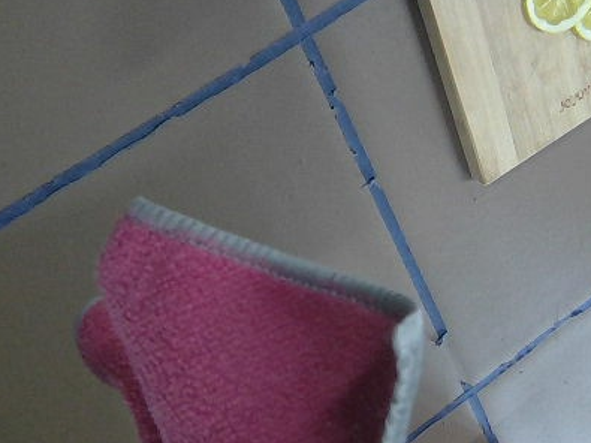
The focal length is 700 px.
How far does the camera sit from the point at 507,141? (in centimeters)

54.9 centimetres from the camera.

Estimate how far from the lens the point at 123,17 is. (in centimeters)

Around 41.8 centimetres.

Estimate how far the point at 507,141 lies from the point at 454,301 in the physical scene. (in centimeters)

Best guess: 15.2 centimetres.

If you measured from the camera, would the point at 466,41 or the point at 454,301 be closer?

The point at 466,41, it seems.

